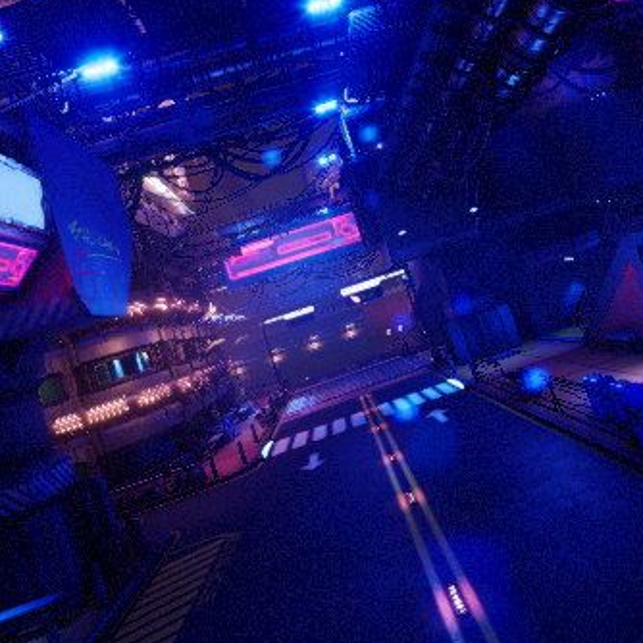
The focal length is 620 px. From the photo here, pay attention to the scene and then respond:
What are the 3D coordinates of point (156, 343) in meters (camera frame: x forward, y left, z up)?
(36.28, 9.07, -1.03)

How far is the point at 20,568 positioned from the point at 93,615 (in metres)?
2.60

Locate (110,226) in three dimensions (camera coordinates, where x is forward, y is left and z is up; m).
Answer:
(22.23, 7.27, 3.46)

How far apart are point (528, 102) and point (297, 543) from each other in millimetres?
33699

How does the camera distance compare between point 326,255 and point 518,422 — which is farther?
point 326,255

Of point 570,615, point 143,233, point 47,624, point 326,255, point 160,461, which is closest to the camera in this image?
point 570,615

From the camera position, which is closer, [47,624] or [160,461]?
[47,624]

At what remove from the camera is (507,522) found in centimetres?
1350

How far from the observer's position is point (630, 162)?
3688cm

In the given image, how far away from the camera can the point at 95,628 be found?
52.6 ft

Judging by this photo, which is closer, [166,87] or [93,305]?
[93,305]

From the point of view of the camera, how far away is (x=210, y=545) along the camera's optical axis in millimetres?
19980

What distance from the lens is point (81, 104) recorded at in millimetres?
26208

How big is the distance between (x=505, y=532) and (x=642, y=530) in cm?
288

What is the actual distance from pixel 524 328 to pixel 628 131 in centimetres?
1440

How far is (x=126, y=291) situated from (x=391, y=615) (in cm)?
1435

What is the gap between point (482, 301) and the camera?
1489 inches

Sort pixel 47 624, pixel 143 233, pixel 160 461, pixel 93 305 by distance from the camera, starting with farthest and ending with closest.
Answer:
pixel 143 233, pixel 160 461, pixel 93 305, pixel 47 624

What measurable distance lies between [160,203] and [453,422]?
2826 centimetres

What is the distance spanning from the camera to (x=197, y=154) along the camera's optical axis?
27907mm

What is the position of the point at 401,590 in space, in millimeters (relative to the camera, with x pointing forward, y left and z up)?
(12373, -1606, -5068)

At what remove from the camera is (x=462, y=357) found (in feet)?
122

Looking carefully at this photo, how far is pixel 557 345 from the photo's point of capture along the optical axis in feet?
107
